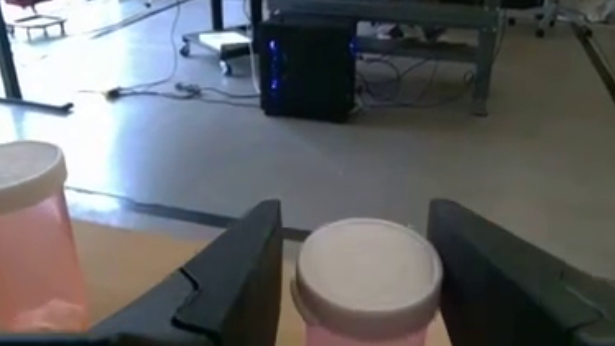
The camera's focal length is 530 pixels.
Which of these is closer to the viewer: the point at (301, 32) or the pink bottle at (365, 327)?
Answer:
the pink bottle at (365, 327)
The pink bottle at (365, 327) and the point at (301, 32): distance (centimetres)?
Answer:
255.5 cm
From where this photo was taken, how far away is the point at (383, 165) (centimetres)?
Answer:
234.1 cm
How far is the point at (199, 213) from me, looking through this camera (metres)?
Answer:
2.011 m
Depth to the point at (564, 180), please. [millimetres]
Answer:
2232 mm
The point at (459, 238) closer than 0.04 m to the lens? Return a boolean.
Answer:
false
